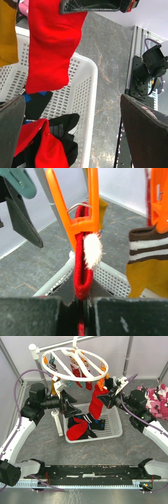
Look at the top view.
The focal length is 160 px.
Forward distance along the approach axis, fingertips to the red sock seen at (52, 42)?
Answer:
0.082 m.
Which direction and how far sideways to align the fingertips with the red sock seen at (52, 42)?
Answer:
Left 0.024 m.
